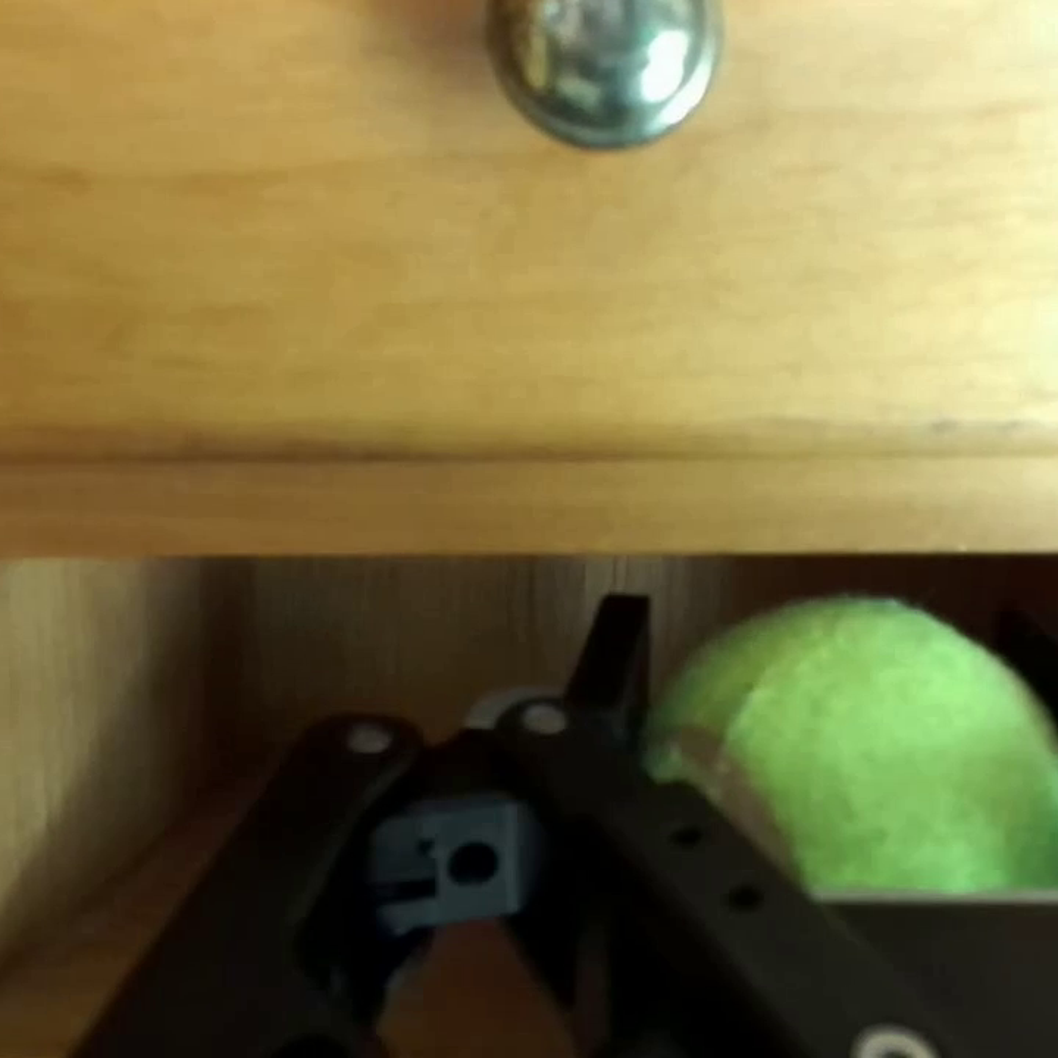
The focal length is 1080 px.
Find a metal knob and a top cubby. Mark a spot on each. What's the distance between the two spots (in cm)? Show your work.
Metal knob: pixel (604, 68), depth ≈ 9.6 cm
Top cubby: pixel (2, 736), depth ≈ 16.8 cm
Gap across the image ≈ 12.0 cm
Depth gap = 16.8 - 9.6 = 7.2 cm
Straight-line distance = √(gap across the image² + depth gap²) = √(12.0² + 7.2²) = 14.0 cm
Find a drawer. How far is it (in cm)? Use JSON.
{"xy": [612, 307], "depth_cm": 11.5}
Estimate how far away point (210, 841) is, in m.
0.223
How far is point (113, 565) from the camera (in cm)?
20.4
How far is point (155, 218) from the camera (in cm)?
11.4
